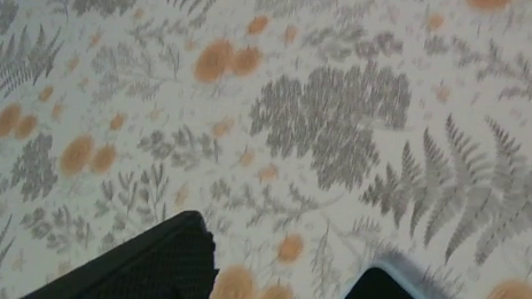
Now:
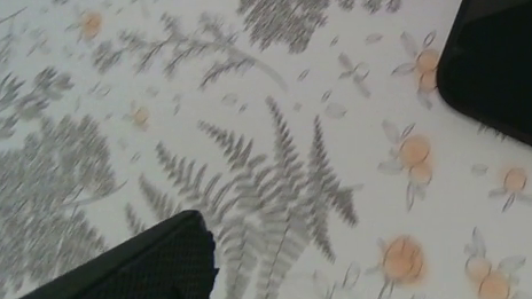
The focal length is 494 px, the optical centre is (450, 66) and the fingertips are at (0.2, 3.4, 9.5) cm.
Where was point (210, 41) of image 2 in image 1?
[517, 72]
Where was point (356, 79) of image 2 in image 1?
out of view
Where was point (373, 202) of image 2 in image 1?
out of view
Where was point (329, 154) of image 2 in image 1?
out of view
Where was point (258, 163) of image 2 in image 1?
[518, 161]
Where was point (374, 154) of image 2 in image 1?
out of view
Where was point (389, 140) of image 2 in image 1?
out of view
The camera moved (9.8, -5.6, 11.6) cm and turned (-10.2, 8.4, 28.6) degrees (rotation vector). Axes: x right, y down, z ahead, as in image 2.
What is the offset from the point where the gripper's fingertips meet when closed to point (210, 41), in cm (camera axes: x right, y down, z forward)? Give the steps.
Match in image 1: (517, 72)
Lens distortion: small
Corrected for the turn = (517, 72) rotated by (10.2, -8.4, -28.6) degrees = (420, -28)
Shift in x = 420 - 210 = 210 px
Pixels from centre = 420 - 450 = -30 px
Depth = (focal length × move right - pixels from centre × move ahead) / shift = (494 × 9.8 - (-30) × 11.6) / 210 = (4841.2 - (-348)) / 210 = 5189.2 / 210 = 24.7 cm
Right of the camera = (x - centre x) × depth / focal length = (210 - 450) × 24.7 / 494 = -12.0 cm
Down from the camera = (y - centre y) × depth / focal length = (41 - 66) × 24.7 / 494 = -1.2 cm
Offset = (right, down, depth) - fingertips = (-12.0, -1.2, 24.7) - (0.2, 3.4, 9.5) = (-12.2, -4.6, 15.2) cm
If I closed now, would that point be between the fingertips? no
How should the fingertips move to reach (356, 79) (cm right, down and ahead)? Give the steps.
Match in image 1: out of view, so can't triangulate
Depth by eye ≈ 21.4 cm
Right of the camera = (x - centre x) × depth / focal length = (356 - 450) × 21.4 / 494 = -4.1 cm
Down from the camera = (y - centre y) × depth / focal length = (79 - 66) × 21.4 / 494 = 0.6 cm
Offset = (right, down, depth) - fingertips = (-4.1, 0.6, 21.4) - (0.2, 3.4, 9.5) = (-4.3, -2.8, 11.9) cm
If I closed now, would that point be between the fingertips? no
